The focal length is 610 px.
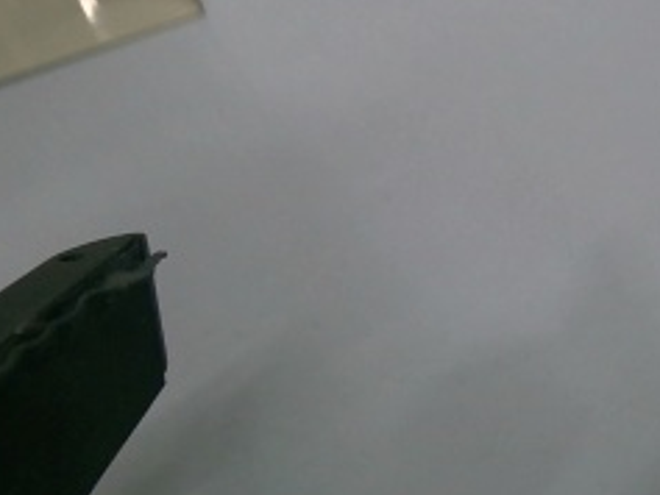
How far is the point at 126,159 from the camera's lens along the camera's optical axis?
0.15 m

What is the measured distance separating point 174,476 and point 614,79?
146 millimetres

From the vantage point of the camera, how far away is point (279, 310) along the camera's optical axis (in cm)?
13.0

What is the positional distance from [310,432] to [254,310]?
0.03 meters

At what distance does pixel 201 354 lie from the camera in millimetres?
126

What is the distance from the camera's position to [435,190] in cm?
14.4

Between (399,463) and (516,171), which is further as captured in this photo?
(516,171)

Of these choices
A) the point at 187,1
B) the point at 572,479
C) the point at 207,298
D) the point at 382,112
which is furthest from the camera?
the point at 187,1

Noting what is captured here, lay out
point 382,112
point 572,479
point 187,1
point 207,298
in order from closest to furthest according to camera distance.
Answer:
point 572,479
point 207,298
point 382,112
point 187,1

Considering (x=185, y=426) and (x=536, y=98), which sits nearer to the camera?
(x=185, y=426)

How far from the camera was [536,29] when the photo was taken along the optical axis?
170 mm

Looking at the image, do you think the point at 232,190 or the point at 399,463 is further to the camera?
the point at 232,190

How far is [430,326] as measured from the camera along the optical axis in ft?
0.41

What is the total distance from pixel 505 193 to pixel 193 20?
99 millimetres

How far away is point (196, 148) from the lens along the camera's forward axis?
152mm

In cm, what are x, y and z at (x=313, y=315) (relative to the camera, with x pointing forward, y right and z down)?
(12.9, -0.3, 1.4)

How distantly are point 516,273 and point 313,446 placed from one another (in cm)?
5.8

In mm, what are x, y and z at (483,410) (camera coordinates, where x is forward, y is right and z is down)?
(117, 31, 33)

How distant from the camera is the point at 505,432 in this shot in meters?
0.12

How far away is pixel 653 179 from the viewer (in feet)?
0.47

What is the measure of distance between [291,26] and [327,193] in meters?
0.06

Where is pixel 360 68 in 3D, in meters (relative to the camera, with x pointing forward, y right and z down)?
(0.165, 0.009, -0.048)

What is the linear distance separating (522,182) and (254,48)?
8.1 centimetres
